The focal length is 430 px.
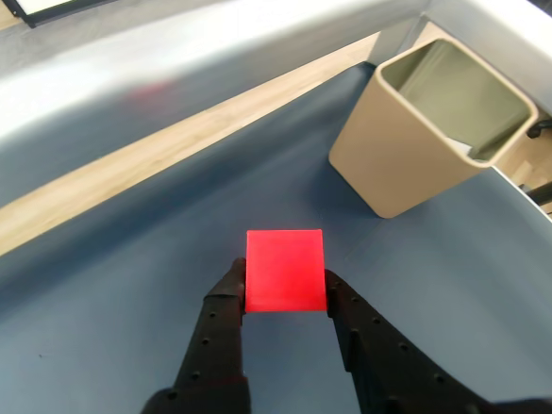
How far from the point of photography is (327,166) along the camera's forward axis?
11.75 inches

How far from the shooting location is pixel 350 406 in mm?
214

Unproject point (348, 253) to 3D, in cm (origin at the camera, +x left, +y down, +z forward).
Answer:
(-4.5, 2.9, 26.7)

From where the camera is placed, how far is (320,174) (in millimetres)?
294

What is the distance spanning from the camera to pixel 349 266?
0.262 metres

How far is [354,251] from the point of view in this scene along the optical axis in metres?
0.268

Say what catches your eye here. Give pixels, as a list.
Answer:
- red cube [284,271]
- wood strip [170,157]
- mat [112,317]
- box [411,159]

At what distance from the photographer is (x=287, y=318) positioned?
0.772 ft

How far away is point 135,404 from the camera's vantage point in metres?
0.196

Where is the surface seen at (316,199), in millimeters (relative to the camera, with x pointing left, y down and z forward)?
(-27, -5, 283)

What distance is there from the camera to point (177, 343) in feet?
0.720
